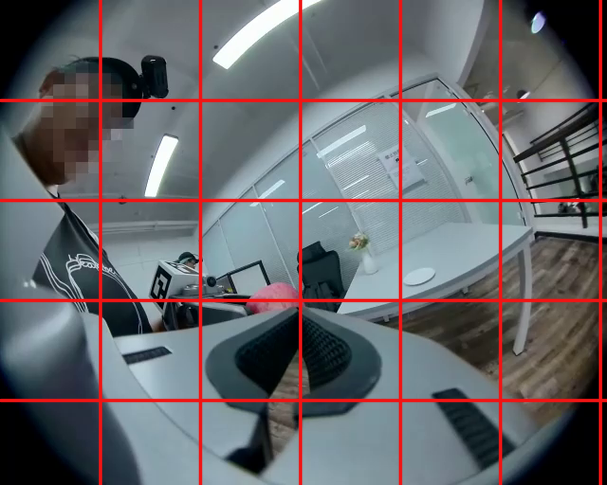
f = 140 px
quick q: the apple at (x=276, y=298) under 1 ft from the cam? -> yes
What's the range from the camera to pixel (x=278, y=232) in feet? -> 6.6 ft
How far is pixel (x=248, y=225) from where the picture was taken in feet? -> 7.4 ft
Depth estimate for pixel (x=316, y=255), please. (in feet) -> 4.9 ft
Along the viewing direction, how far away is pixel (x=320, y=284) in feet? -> 4.6 ft
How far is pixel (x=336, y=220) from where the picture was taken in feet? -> 5.3 ft
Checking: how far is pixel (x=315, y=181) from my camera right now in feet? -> 5.5 ft
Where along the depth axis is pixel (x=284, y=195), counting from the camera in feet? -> 6.3 ft
